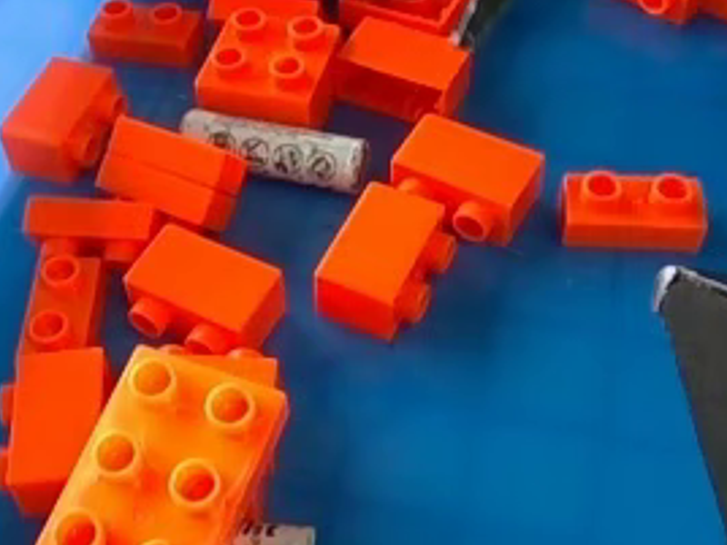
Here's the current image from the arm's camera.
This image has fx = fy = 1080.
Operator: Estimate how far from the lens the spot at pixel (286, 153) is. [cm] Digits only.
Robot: 24.9
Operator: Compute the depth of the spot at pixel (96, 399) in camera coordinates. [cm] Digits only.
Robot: 20.2
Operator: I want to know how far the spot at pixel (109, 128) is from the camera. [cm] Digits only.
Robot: 26.2
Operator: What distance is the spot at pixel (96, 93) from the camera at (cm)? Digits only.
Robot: 25.6
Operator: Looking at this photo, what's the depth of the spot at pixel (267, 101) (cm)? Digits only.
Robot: 25.6
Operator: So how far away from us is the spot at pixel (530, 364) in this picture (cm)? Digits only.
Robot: 22.7
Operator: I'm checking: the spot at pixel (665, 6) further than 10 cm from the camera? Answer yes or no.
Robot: Yes.
